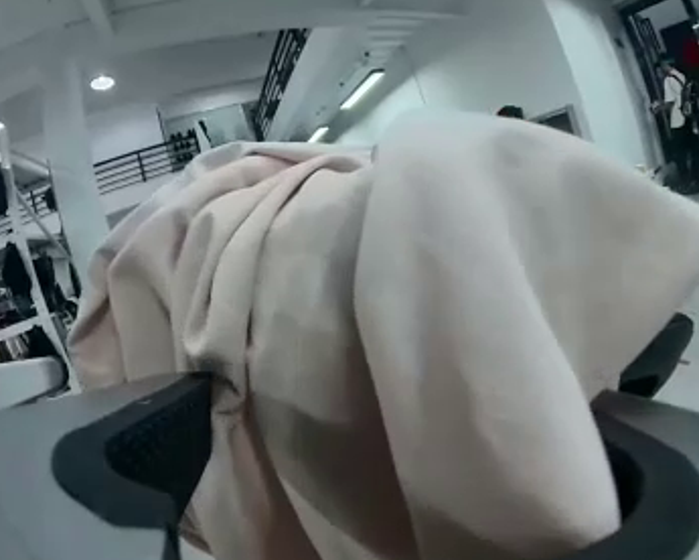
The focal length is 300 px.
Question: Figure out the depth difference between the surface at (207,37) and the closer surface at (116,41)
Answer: 0.33 meters

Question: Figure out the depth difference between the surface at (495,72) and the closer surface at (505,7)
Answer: 0.48 meters

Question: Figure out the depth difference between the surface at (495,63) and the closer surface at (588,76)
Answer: 0.43 meters

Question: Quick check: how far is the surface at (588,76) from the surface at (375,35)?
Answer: 2.34 meters

